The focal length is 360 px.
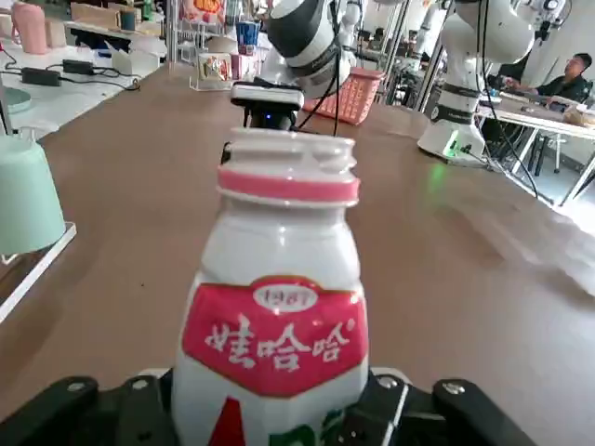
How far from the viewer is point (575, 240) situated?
2.514 feet

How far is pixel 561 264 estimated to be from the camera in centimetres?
65.7

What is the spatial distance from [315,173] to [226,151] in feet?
0.095

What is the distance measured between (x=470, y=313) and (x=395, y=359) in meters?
0.161

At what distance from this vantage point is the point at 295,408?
3.48 inches

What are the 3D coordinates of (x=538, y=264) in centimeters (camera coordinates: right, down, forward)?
(43.1, 6.5, 64.3)

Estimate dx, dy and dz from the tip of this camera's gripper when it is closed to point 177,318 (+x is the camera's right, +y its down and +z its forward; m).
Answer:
(-0.121, 0.045, 0.224)

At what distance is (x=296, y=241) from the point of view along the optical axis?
87 millimetres

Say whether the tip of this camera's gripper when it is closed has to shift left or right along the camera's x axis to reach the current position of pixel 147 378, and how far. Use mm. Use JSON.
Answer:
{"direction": "left", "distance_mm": 37}

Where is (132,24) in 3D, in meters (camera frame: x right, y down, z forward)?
(-1.059, -1.295, 2.270)

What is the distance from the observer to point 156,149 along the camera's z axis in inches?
29.35

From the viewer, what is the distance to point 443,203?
79.6cm

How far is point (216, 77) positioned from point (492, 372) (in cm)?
122.8

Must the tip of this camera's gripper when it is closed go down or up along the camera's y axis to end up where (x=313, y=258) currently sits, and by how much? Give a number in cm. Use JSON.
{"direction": "up", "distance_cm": 4.3}

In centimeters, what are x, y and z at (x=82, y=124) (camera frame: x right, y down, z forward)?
(-47.3, -22.5, 78.0)

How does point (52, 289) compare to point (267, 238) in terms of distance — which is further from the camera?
point (52, 289)

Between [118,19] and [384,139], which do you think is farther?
[118,19]

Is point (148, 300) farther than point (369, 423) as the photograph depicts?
Yes

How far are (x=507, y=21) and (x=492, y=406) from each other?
1.066 meters

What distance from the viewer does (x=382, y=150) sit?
3.475 feet

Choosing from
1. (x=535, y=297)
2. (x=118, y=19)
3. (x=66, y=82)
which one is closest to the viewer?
(x=535, y=297)

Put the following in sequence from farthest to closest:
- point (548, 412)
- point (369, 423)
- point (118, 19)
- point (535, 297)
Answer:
point (118, 19)
point (535, 297)
point (548, 412)
point (369, 423)

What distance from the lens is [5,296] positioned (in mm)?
355

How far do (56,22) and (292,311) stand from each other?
1.854 metres

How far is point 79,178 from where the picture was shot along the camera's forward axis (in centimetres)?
58.5

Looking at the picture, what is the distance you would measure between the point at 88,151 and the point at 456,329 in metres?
0.691

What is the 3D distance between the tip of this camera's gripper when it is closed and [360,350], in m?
0.067
